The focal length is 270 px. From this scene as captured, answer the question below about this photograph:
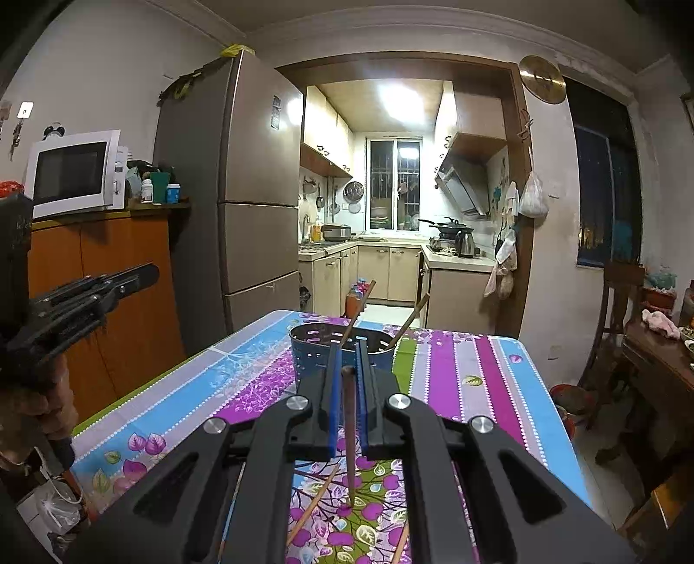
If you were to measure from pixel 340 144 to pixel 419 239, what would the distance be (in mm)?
1525

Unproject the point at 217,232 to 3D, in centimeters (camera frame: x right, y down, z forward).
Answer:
(-49.8, -20.8, 90.9)

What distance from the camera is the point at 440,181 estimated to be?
3.043m

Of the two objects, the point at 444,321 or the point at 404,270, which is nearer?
the point at 444,321

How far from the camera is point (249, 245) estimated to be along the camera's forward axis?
104.2 cm

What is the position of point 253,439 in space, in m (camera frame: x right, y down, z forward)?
(-0.027, 0.042, 0.062)

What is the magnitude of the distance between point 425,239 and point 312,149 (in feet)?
6.208

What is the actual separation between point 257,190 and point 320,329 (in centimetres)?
85.1

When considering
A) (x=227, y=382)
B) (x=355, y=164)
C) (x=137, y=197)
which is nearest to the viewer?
(x=227, y=382)

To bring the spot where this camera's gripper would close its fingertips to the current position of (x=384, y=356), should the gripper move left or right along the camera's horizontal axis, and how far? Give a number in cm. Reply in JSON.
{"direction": "right", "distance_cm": 4.4}

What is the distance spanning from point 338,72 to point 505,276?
5.538 ft

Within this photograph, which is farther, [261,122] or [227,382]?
[261,122]

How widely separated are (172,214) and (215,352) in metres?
0.785

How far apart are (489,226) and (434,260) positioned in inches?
31.34

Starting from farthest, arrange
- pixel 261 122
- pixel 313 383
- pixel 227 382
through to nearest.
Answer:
pixel 261 122 > pixel 227 382 > pixel 313 383

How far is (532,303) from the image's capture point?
1279 millimetres

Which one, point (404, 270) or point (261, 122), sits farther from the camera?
point (404, 270)

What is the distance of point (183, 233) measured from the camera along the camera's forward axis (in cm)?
97.0

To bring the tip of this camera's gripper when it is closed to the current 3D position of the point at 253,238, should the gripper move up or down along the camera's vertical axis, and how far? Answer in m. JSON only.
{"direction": "up", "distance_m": 0.242}

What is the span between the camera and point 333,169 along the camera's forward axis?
2903 mm

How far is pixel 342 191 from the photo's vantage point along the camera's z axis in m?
3.523

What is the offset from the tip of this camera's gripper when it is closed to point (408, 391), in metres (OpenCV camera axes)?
(0.109, 0.157, 0.332)

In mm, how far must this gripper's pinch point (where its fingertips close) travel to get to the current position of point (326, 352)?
225

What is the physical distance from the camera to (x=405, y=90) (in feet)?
6.560

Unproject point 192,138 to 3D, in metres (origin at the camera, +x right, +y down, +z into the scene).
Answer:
(-0.679, -0.644, 0.873)

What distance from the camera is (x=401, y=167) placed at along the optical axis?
3.408 metres

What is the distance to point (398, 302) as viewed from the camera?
3.269 metres
